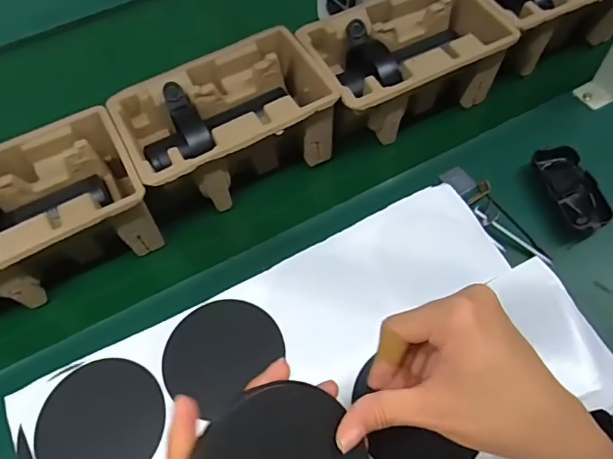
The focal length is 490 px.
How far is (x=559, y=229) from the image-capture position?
0.531 meters

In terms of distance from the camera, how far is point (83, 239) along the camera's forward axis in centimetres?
54.1

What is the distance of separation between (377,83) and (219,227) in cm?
24.8

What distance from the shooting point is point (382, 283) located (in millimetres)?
407

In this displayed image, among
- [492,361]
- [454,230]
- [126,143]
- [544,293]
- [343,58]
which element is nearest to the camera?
[492,361]

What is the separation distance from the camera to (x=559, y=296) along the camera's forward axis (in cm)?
37.4

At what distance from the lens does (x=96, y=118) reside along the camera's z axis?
53.9 centimetres

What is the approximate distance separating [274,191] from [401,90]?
192mm

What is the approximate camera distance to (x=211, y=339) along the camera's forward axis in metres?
0.392

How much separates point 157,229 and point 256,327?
0.723 ft

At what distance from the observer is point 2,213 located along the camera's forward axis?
51.1cm

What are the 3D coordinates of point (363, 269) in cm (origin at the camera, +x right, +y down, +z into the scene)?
(4.9, 3.5, 41.4)

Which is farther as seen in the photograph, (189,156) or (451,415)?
(189,156)

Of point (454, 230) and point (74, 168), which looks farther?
point (74, 168)

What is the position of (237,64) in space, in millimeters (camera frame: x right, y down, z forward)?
(-81, -194, 581)

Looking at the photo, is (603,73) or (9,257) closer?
(9,257)

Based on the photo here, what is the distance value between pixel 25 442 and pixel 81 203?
0.706ft

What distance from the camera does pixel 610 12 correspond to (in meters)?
0.639

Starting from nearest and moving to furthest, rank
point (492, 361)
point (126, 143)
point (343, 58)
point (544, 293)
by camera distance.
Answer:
point (492, 361) < point (544, 293) < point (126, 143) < point (343, 58)

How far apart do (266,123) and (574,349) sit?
1.150 feet

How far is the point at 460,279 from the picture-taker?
15.88 inches

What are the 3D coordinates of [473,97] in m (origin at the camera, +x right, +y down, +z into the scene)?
(0.216, -0.169, 0.625)

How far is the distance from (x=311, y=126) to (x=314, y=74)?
60mm
